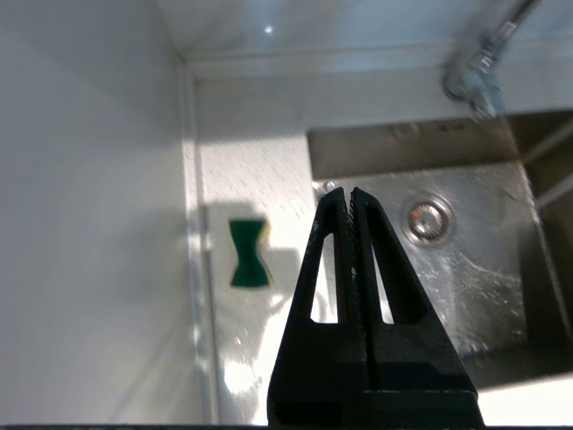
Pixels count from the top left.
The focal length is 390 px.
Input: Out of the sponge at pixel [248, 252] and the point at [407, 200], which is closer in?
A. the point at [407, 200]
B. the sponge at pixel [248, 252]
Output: B
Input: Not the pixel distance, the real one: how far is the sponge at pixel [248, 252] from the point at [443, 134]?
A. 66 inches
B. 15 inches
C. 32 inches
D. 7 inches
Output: B
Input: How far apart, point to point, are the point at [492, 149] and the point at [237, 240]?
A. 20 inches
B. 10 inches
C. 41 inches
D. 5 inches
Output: A
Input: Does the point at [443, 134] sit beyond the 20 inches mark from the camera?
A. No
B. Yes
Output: B
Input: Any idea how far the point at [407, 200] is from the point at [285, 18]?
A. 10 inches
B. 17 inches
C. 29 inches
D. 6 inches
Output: B
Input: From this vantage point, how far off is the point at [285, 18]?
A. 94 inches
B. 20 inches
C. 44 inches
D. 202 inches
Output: B
